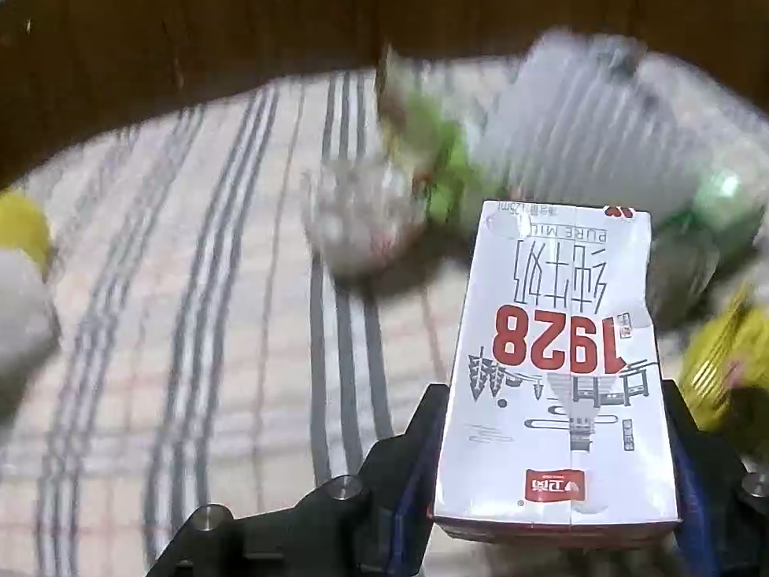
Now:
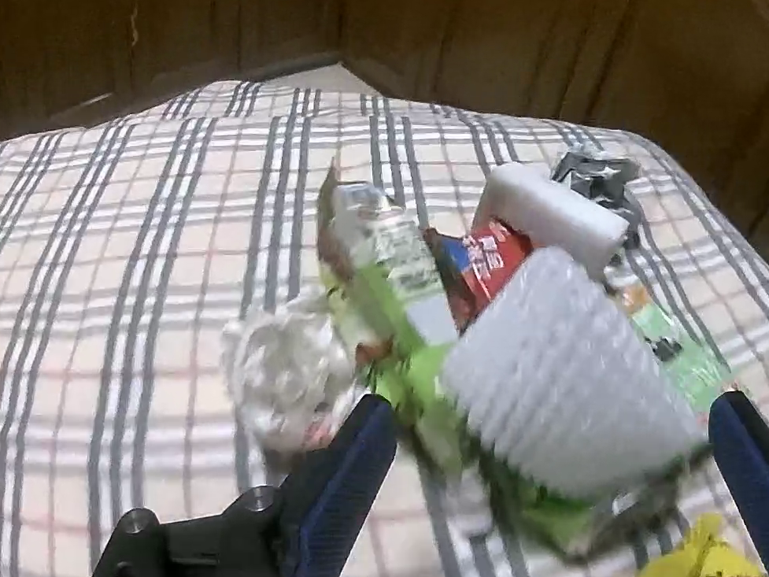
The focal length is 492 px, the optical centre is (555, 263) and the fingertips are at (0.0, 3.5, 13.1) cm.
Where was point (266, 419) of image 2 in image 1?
[336, 231]
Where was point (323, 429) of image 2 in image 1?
[386, 238]
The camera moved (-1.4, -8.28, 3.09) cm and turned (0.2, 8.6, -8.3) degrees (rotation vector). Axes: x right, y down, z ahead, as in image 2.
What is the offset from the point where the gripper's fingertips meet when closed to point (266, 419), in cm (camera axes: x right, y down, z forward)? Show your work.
Same point in image 1: (336, 231)
Lens distortion: too large to triangulate
Depth ≈ 15.1 cm
Right of the camera ≈ -10.6 cm
Down from the camera ≈ 5.7 cm
From the fingertips = (right, down, depth) - fingertips = (-10.6, 5.7, 15.1) - (0.0, 3.5, 13.1) = (-10.6, 2.2, 2.0) cm
Would closing now pinch that exact spot? no
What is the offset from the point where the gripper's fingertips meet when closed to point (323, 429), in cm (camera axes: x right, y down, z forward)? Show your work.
Same point in image 1: (386, 238)
Lens distortion: too large to triangulate
Depth ≈ 16.1 cm
Right of the camera ≈ -8.6 cm
Down from the camera ≈ 6.2 cm
From the fingertips = (right, down, depth) - fingertips = (-8.6, 6.2, 16.1) - (0.0, 3.5, 13.1) = (-8.6, 2.7, 3.0) cm
Would closing now pinch that exact spot? no
